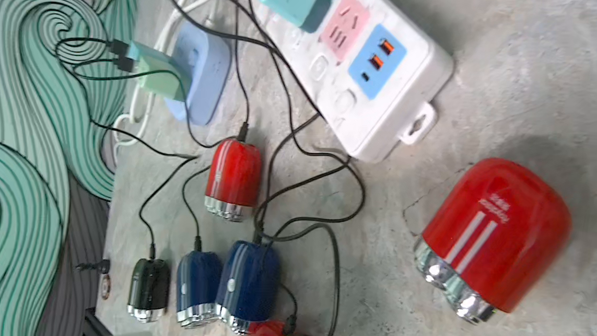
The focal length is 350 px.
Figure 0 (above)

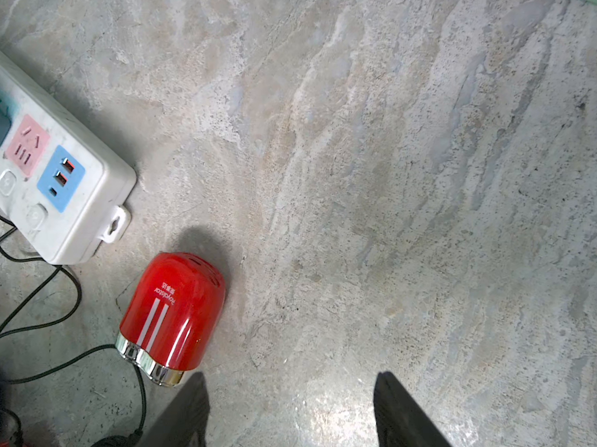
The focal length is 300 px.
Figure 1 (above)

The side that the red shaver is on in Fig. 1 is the left.
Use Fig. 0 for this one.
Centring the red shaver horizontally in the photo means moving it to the left.
